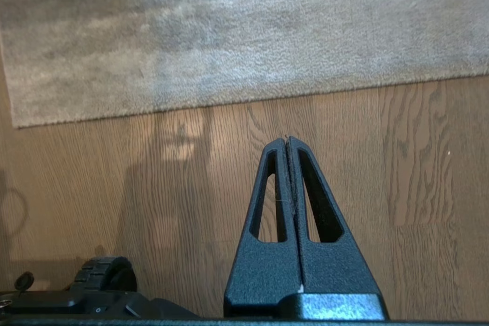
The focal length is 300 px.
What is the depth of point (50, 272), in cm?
62.7
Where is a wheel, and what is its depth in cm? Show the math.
Position in the image: (106, 274)
Opposite edges: (77, 272), (135, 274)
Size in the image = √((135 - 77)² + (274 - 272)²) = 58 px
Physical size ≈ 10.5 cm
Depth = focal length × physical size / size in the image = 300 × 10.5 / 58 = 54.3 cm
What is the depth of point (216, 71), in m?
0.57
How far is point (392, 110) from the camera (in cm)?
56.4
